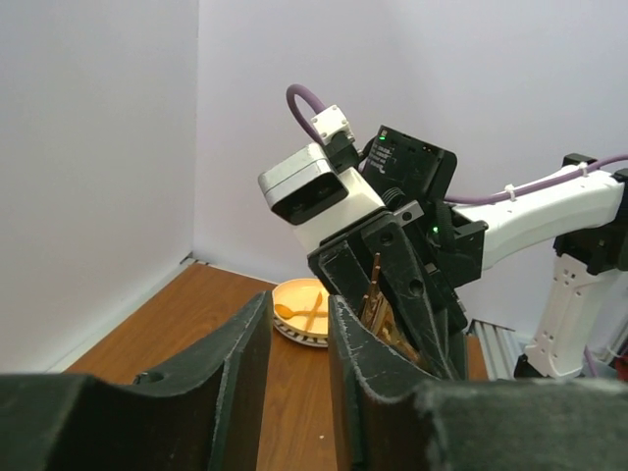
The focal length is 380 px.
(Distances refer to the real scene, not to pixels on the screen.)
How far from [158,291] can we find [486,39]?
81.6 cm

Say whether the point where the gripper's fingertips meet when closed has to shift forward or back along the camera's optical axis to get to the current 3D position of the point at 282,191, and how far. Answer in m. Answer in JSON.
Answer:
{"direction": "forward", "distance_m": 0.065}

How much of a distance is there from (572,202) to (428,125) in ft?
1.393

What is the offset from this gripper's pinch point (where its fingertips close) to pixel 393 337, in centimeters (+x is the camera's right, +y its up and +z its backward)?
(4.9, -3.0, -6.5)

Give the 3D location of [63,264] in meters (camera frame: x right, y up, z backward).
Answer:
(-0.399, -0.040, -0.588)

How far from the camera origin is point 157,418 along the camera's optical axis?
0.148 ft

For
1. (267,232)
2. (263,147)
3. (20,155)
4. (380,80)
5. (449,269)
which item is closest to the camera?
(449,269)

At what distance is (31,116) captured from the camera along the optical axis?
47.6 cm

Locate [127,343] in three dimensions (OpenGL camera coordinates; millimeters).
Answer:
(-344, -187, -675)

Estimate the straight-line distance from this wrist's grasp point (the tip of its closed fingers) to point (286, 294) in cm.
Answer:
71.0

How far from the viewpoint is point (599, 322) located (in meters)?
0.821

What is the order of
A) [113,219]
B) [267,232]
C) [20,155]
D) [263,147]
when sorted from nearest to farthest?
[20,155] < [113,219] < [263,147] < [267,232]

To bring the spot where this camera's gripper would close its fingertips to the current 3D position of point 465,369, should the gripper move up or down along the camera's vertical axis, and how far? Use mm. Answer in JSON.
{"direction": "down", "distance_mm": 55}

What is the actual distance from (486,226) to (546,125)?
19.71 inches

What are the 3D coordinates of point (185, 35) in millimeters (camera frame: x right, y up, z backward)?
(-268, 404, -754)

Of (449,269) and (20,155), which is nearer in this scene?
(449,269)

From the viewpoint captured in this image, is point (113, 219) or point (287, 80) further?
point (287, 80)

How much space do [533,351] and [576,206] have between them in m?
0.277

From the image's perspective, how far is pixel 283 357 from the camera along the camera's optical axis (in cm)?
70.7

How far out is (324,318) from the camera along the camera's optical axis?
0.804 meters

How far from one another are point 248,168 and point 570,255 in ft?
2.183

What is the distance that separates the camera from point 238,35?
781mm

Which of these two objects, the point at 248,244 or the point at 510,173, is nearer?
the point at 510,173

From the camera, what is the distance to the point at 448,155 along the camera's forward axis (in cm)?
30.7

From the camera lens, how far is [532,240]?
0.386 m

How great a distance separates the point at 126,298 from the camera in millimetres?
767

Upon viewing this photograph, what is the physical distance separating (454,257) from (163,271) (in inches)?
29.19
